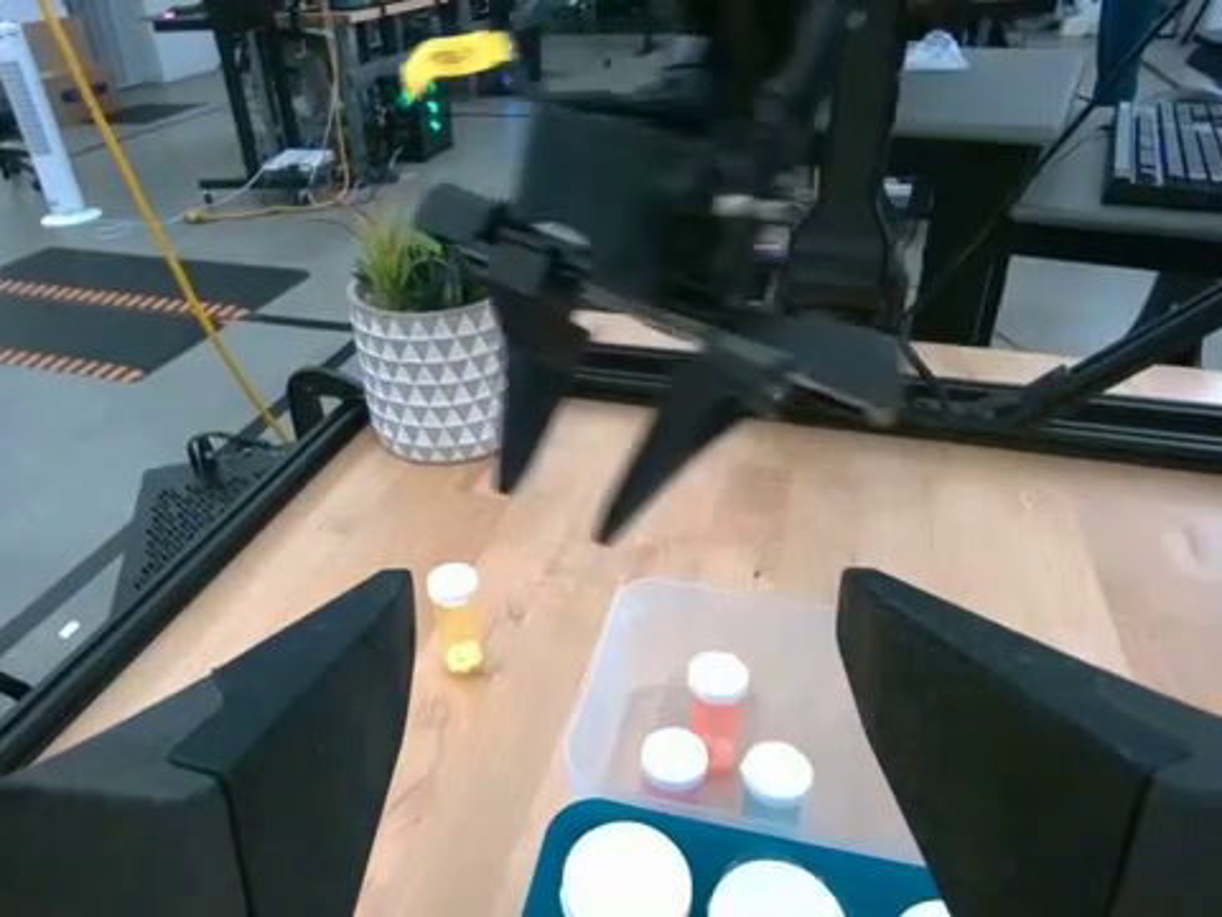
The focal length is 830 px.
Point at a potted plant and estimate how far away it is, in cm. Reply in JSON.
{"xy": [428, 340], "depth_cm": 57.4}
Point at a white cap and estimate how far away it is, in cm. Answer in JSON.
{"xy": [627, 874], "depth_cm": 28.5}
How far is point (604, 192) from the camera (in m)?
0.232
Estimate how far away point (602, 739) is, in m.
0.374
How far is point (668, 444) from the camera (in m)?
0.277
